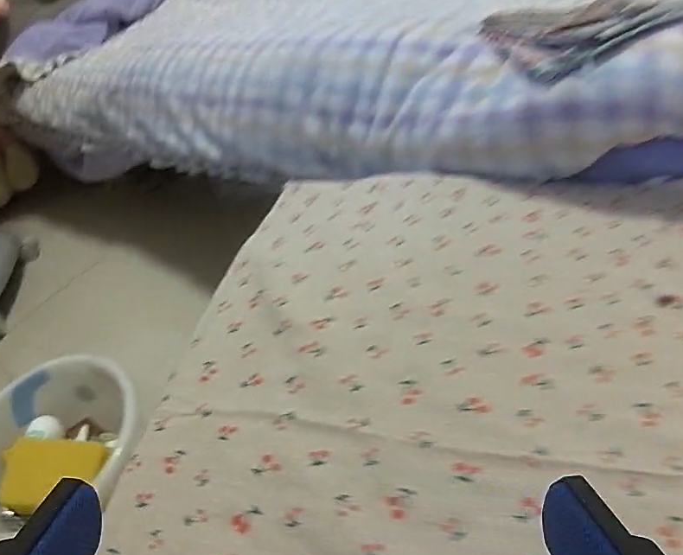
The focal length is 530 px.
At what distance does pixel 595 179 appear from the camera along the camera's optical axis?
0.476 metres

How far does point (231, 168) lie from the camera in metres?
0.810

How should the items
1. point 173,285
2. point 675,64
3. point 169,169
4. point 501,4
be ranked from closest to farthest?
point 675,64, point 501,4, point 173,285, point 169,169

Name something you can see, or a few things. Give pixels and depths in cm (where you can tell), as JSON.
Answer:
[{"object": "cherry-print tablecloth", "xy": [494, 415], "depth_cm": 29.9}, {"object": "sponge", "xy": [53, 471]}]

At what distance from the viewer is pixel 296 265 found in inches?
17.92

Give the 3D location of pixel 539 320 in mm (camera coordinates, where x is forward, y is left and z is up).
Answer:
(355, -138, -28)

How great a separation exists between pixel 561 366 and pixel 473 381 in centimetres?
6.0

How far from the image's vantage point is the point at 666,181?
44.4 centimetres

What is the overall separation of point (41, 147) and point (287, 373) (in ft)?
4.857

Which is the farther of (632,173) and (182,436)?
(632,173)

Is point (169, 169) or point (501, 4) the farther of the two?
point (169, 169)

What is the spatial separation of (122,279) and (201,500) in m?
0.883

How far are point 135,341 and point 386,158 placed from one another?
1.881 feet

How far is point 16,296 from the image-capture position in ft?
3.606

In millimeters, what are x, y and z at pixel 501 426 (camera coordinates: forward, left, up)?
(292, -93, -85)

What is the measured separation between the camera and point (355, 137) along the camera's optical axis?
0.627 m

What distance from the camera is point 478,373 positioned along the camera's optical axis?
1.068 ft

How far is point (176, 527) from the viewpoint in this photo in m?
0.270
